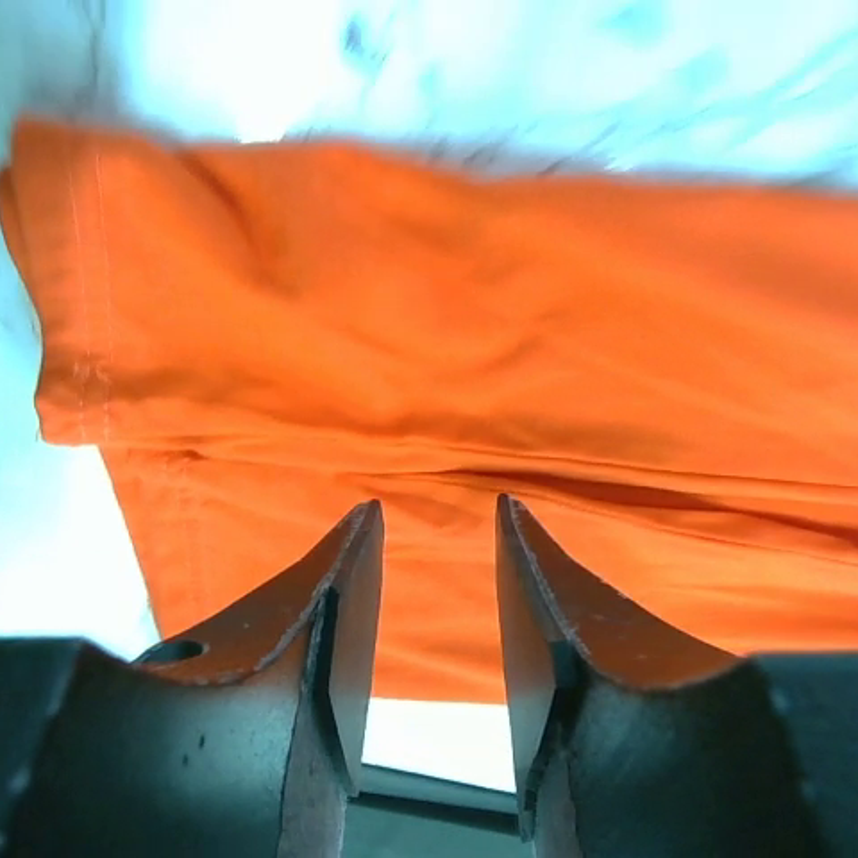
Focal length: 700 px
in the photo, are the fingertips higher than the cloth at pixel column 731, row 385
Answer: no
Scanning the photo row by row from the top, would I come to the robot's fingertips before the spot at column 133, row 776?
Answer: yes
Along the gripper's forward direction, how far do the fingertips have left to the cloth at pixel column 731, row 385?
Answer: 6.5 cm
